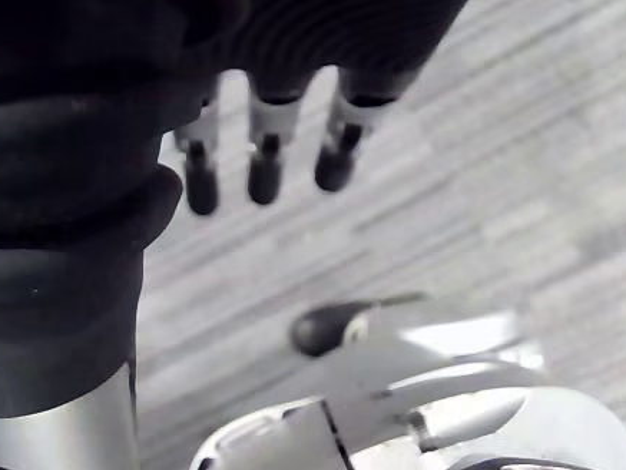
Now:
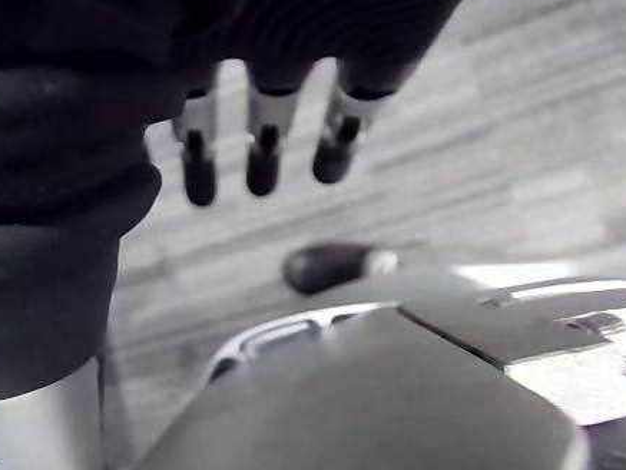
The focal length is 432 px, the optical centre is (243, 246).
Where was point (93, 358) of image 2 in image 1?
on the gripper
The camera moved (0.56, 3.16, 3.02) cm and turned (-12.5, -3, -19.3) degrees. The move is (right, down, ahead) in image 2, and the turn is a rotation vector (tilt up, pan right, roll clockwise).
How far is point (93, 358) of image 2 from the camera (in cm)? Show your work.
Match in image 1: it moves with the camera, so can't triangulate
Depth ≈ 7.2 cm
